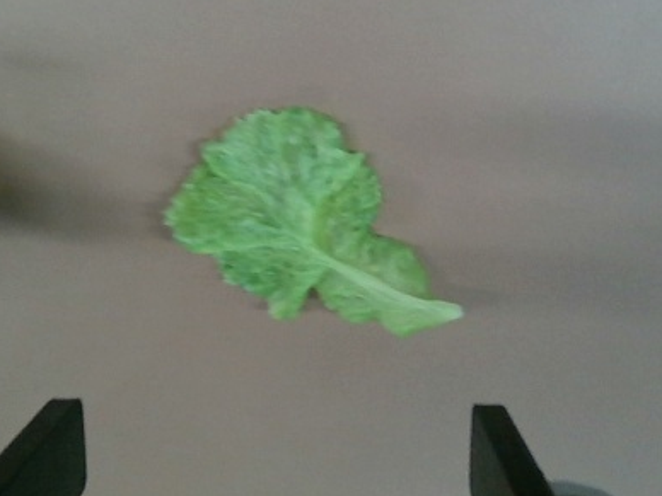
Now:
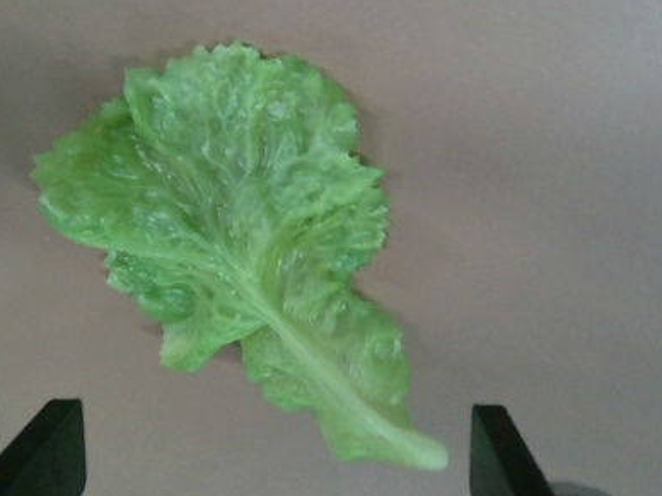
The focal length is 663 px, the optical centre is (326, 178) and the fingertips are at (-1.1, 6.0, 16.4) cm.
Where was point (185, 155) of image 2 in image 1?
[249, 183]
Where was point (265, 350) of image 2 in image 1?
[332, 285]
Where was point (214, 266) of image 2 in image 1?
[286, 243]
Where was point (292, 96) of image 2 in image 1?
[297, 129]
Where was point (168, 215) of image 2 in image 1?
[250, 221]
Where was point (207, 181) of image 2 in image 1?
[266, 194]
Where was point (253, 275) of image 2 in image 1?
[310, 240]
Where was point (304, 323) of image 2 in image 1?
[350, 260]
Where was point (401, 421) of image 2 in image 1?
[428, 297]
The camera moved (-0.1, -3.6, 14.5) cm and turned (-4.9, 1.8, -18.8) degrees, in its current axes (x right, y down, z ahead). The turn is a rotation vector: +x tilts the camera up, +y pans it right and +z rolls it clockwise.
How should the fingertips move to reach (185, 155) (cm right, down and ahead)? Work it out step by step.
Match in image 1: (249, 183)
Lens distortion: small
With the camera's turn undone = (249, 183) rotated by (4.9, -1.8, 18.8) degrees = (240, 98)
Disparity in y = 98 - 155 = -57 px
Pixels from centre = 98 - 178 = -80 px
Depth = (focal length * move down - pixels from centre * move ahead) / disparity = (663 * (-3.6) - (-80) * 14.5) / (-57) = (-2386.8 - (-1160)) / (-57) = -1226.8 / (-57) = 21.5 cm
Right of the camera = (x - centre x) * depth / focal length = (185 - 326) * 21.5 / 663 = -4.6 cm
Down from the camera = (y - centre y) * depth / focal length = (155 - 178) * 21.5 / 663 = -0.7 cm
From the fingertips = (right, down, depth) - fingertips = (-4.6, -0.7, 21.5) - (-1.1, 6.0, 16.4) = (-3.5, -6.7, 5.1) cm
Would the fingertips close on that exact spot? no
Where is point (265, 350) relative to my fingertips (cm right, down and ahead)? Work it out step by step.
Match in image 1: (332, 285)
Lens distortion: small
With the camera's turn undone = (332, 285) rotated by (4.9, -1.8, 18.8) degrees = (286, 221)
Disparity in y = 221 - 350 = -129 px
Pixels from centre = 221 - 178 = 43 px
Depth = (focal length * move down - pixels from centre * move ahead) / disparity = (663 * (-3.6) - 43 * 14.5) / (-129) = (-2386.8 - 623.5) / (-129) = -3010.3 / (-129) = 23.3 cm
Right of the camera = (x - centre x) * depth / focal length = (265 - 326) * 23.3 / 663 = -2.1 cm
Down from the camera = (y - centre y) * depth / focal length = (350 - 178) * 23.3 / 663 = 6.0 cm
From the fingertips = (right, down, depth) - fingertips = (-2.1, 6.0, 23.3) - (-1.1, 6.0, 16.4) = (-1.0, 0.0, 6.9) cm
Would the fingertips close on that exact spot? no
